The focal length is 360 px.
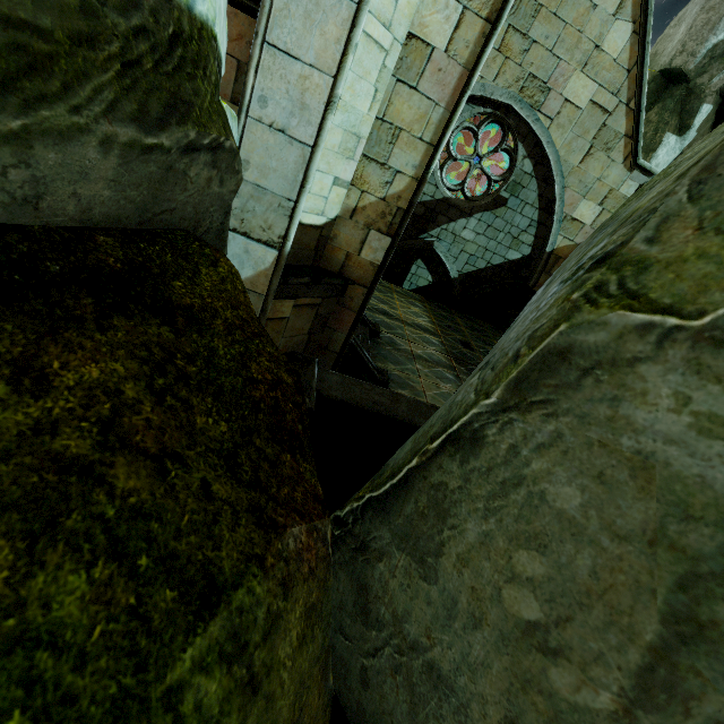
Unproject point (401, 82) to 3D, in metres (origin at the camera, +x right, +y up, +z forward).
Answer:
(0.46, 3.30, 4.26)

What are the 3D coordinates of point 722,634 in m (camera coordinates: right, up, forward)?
(0.59, -0.44, 0.59)

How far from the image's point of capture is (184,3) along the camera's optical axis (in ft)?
3.49

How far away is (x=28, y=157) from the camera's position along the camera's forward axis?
799mm

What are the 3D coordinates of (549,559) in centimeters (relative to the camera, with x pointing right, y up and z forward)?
(41, -43, 79)

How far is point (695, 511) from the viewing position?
0.63m

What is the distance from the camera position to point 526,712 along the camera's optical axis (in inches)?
31.4

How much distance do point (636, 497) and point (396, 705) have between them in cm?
103

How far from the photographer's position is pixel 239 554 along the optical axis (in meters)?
0.76

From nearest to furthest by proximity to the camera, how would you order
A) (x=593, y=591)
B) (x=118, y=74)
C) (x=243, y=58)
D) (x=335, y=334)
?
(x=593, y=591) < (x=118, y=74) < (x=243, y=58) < (x=335, y=334)

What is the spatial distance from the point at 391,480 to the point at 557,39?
14.8m

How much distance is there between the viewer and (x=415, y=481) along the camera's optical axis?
113cm

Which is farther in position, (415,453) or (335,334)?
(335,334)

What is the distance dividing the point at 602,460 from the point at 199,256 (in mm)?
1331

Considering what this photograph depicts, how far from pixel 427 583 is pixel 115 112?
153 cm

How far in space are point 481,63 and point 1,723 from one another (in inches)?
222

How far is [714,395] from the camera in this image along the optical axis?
629 mm

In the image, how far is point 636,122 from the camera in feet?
39.0

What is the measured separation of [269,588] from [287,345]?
4.90 metres

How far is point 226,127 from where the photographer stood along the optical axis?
1.23 m

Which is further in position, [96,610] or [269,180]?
[269,180]

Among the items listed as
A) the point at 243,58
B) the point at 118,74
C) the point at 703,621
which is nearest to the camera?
the point at 703,621
